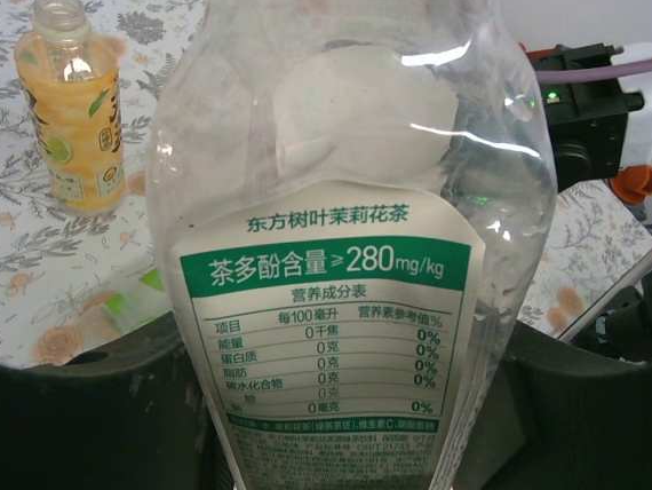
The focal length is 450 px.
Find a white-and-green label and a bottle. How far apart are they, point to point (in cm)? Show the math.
White-and-green label: pixel (333, 292), depth ≈ 7.2 cm
Bottle: pixel (66, 63), depth ≈ 29.0 cm
Gap across the image ≈ 20.8 cm
Depth gap = 29.0 - 7.2 = 21.8 cm
Straight-line distance = sqrt(gap across the image^2 + depth gap^2) = sqrt(20.8^2 + 21.8^2) = 30.1 cm
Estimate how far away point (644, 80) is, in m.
0.252
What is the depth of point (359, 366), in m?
0.076
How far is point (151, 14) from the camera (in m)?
0.597
